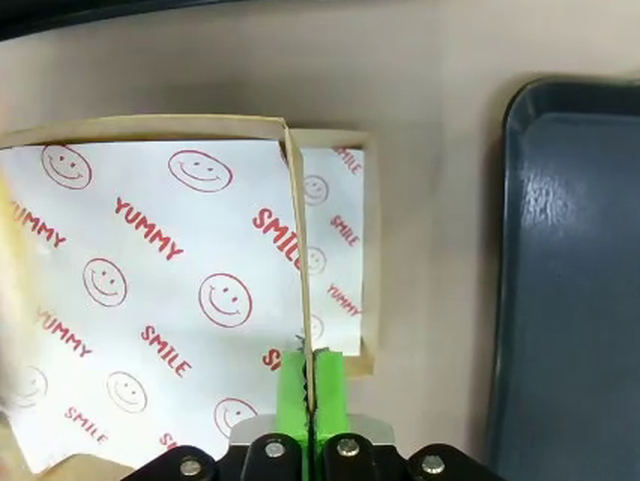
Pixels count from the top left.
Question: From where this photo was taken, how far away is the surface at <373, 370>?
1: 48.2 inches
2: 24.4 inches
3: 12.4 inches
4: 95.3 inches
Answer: 3

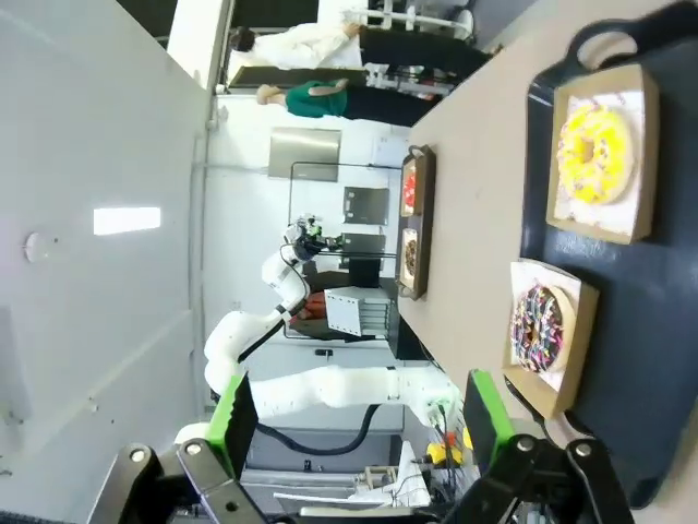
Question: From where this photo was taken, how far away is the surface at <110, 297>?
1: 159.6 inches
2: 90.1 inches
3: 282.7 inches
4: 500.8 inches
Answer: 2

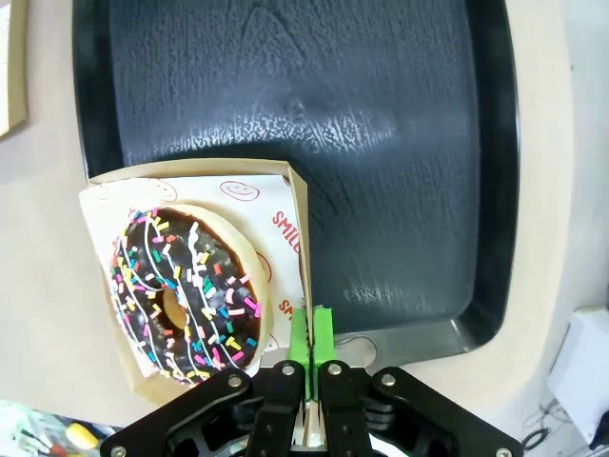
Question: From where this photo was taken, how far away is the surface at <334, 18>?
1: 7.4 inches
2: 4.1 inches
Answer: 1

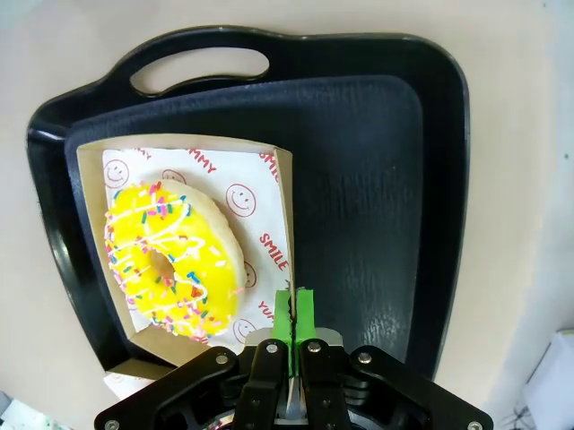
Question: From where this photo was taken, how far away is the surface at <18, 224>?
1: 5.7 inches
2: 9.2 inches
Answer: 2

